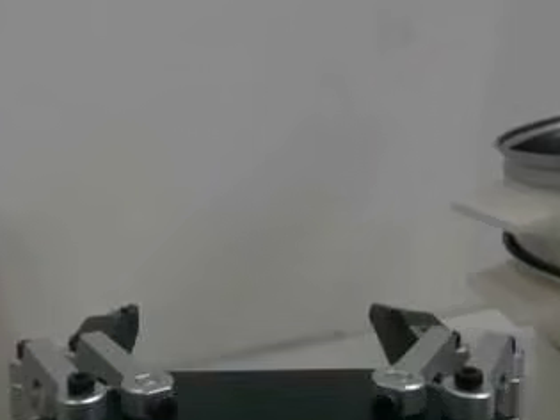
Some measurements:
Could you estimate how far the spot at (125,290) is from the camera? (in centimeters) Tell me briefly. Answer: The camera is 66 cm from the spot at (125,290).
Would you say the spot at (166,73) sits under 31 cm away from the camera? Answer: no
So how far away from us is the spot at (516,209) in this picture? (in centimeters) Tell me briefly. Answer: Roughly 35 cm.
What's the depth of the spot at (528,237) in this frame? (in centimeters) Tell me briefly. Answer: Looks like 38 cm.
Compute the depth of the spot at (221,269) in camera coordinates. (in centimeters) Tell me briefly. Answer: It's 67 cm away.
